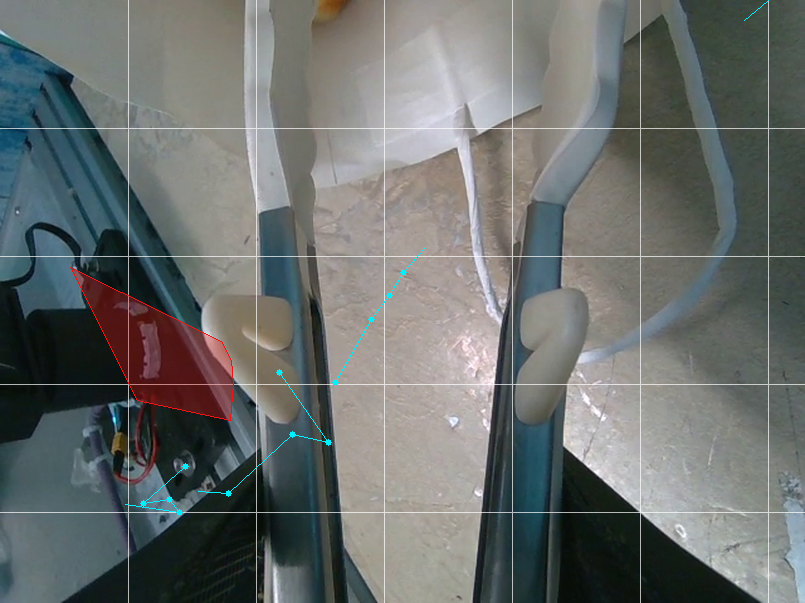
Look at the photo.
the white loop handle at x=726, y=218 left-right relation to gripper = right
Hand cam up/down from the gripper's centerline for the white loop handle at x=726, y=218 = up
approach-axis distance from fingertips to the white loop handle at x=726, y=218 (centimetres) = 6.7
